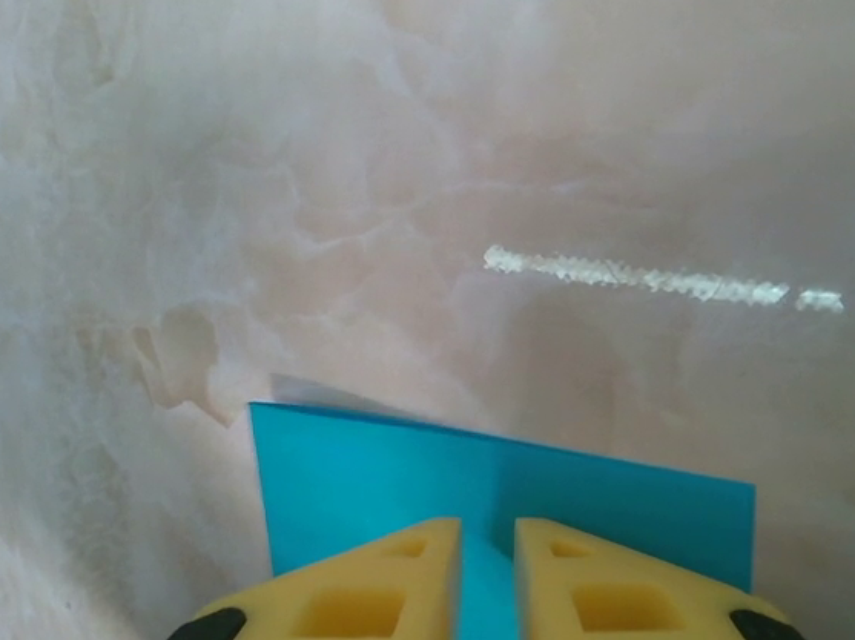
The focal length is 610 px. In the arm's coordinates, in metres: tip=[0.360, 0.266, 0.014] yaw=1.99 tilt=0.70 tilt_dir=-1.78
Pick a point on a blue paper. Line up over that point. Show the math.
Blue paper: at (349, 476)
Where the gripper would land: (503, 538)
Offset right in the picture ≈ -0.036 m
Offset up in the picture ≈ 0.004 m
Picture right, in the arm's axes = (cos(yaw), sin(yaw)) = (cos(1.99), sin(1.99)) = (-0.407, 0.913)
Picture up, in the arm's axes = (-sin(yaw), cos(yaw)) = (-0.913, -0.407)
Move = offset right × picture right + offset up × picture up = -0.036 × (-0.407, 0.913) + 0.004 × (-0.913, -0.407) = (0.011, -0.034) m
Target = tip + move = (0.360, 0.266) + (0.011, -0.034) = (0.371, 0.232) m
Length of the move = √(0.011² + (-0.034)²) = 0.036 m
Lined up already (within 0.02 m)? 0.036 ≥ 0.02, so no
